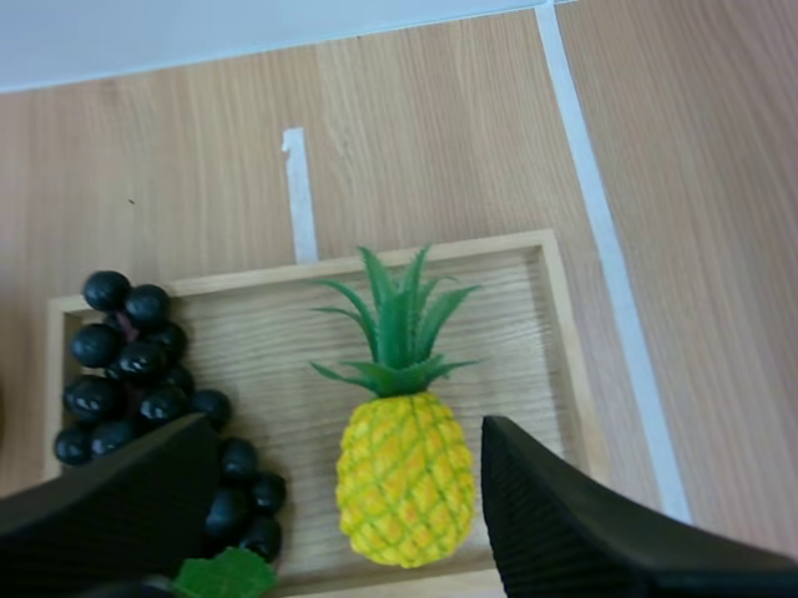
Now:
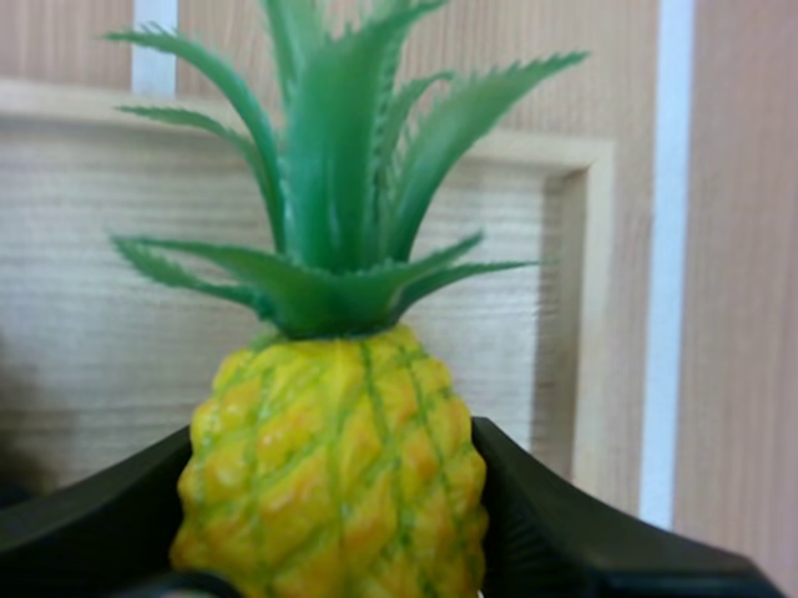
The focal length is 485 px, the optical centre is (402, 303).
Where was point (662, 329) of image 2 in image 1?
[628, 327]
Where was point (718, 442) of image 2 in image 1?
[692, 394]
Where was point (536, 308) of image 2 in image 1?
[538, 328]
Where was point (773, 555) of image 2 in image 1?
[761, 469]
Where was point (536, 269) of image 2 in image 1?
[532, 306]
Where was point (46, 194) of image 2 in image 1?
[266, 321]
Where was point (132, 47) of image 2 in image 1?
[294, 241]
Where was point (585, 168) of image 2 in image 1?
[540, 246]
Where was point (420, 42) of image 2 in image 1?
[439, 201]
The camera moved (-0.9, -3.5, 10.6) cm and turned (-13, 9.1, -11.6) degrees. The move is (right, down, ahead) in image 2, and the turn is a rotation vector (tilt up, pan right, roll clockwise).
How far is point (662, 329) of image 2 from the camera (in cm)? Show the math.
Same point in image 1: (628, 327)
Lens distortion: small
Corrected for the turn = (628, 327) rotated by (13, -9.1, 11.6) degrees = (543, 254)
Parallax in x = 543 - 662 = -119 px
Pixels from centre = 543 - 402 = 141 px
Depth = (focal length * move right - pixels from centre * move ahead) / parallax = (485 * (-0.9) - 141 * 10.6) / (-119) = (-436.5 - 1494.6) / (-119) = -1931.1 / (-119) = 16.2 cm
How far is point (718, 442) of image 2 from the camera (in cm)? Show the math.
Same point in image 1: (692, 394)
Lens distortion: small
Corrected for the turn = (692, 394) rotated by (13, -9.1, 11.6) degrees = (579, 324)
Parallax in x = 579 - 718 = -139 px
Pixels from centre = 579 - 402 = 177 px
Depth = (focal length * move right - pixels from centre * move ahead) / parallax = (485 * (-0.9) - 177 * 10.6) / (-139) = (-436.5 - 1876.2) / (-139) = -2312.7 / (-139) = 16.6 cm
